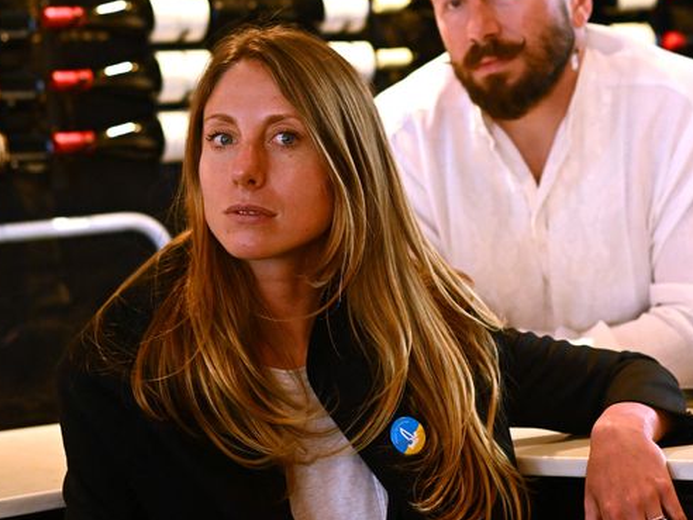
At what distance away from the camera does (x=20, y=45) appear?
12.5 feet

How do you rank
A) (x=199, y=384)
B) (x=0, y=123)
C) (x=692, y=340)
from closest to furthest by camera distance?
(x=199, y=384), (x=692, y=340), (x=0, y=123)

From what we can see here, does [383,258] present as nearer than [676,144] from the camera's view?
Yes

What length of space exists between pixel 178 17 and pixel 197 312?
196 centimetres

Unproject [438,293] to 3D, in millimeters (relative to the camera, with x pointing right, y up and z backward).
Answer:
(130, -48, -2288)

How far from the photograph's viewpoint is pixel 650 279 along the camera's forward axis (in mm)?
3028

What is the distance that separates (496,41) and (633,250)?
0.48 metres

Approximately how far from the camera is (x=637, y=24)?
195 inches

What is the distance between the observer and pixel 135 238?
157 inches

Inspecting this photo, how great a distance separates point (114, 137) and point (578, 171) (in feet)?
4.33

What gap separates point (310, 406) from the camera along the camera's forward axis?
2112 mm

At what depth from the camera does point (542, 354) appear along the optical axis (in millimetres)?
2295

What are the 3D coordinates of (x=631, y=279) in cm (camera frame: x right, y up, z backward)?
(53, -4, -301)

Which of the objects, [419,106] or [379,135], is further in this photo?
[419,106]

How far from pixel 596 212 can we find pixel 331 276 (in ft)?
3.24

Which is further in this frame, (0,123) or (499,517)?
(0,123)

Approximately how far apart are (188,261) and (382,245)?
26 cm

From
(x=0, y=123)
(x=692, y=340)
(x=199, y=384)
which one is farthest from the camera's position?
(x=0, y=123)

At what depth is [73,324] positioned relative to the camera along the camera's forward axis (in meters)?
3.92

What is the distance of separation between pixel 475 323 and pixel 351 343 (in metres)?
0.21

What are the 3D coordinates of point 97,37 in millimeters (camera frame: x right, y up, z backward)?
(-605, 542, -3985)

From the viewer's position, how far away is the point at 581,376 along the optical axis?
2.27m

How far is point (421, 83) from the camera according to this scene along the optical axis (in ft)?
10.7
